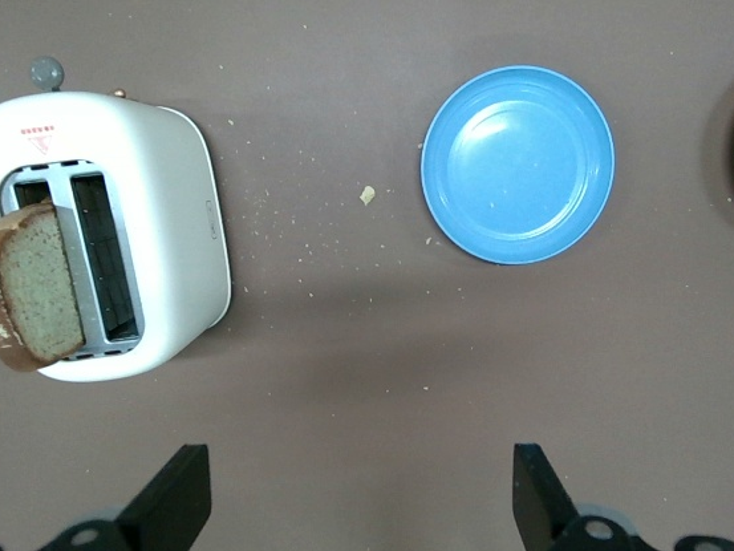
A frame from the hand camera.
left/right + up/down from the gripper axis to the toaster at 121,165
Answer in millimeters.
left 192 millimeters / up 113 millimeters

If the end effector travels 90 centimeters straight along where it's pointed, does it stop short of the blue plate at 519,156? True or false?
false

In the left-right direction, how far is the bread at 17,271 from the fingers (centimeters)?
left 23.7 centimeters

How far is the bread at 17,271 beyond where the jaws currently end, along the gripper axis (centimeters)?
17.2 centimeters

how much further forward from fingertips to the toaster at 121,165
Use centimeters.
22.1 centimeters

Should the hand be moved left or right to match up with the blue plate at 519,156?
right

